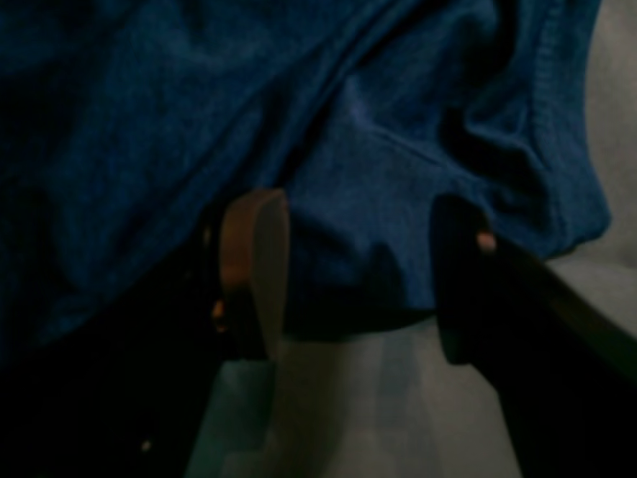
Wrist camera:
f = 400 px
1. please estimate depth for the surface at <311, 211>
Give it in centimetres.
~12.0 centimetres.
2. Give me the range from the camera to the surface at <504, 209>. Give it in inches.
~4.8 inches.
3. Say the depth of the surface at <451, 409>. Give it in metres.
~0.136 metres.
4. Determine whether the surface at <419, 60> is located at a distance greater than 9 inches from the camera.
No.
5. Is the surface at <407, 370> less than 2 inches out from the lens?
No.
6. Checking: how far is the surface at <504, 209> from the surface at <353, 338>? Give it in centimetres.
~6.7 centimetres.
